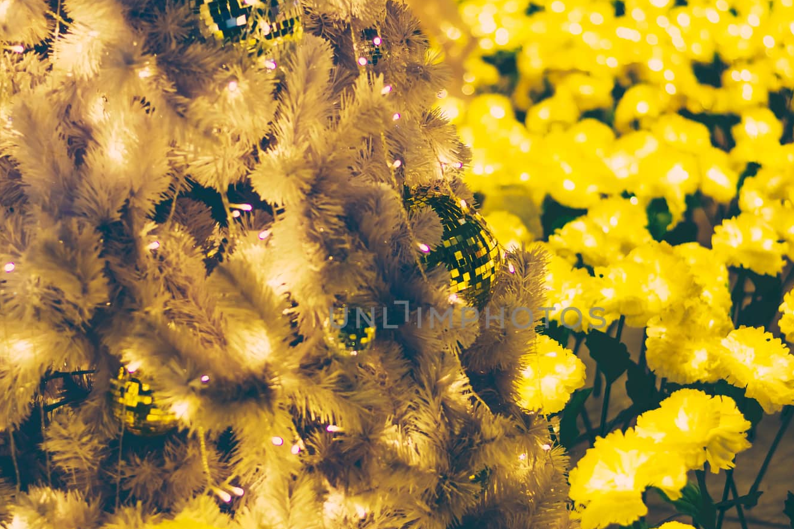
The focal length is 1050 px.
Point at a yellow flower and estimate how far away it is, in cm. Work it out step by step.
Pixel: (622, 479)
Opposite edges: (574, 502), (674, 453)
Size in the image = sqrt((674 - 574)^2 + (502 - 453)^2) = 111 px
Physical size: about 6.7 cm
Depth = focal length * physical size / size in the image = 1050 * 6.7 / 111 = 63.4 cm
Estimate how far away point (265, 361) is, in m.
0.582
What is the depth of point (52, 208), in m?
0.582
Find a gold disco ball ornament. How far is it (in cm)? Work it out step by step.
Pixel: (460, 244)
Opposite edges: (430, 188), (487, 300)
Size in the image = sqrt((487 - 430)^2 + (300 - 188)^2) = 126 px
Physical size: about 8.3 cm
Depth = focal length * physical size / size in the image = 1050 * 8.3 / 126 = 69.2 cm
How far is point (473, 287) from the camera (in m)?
0.692
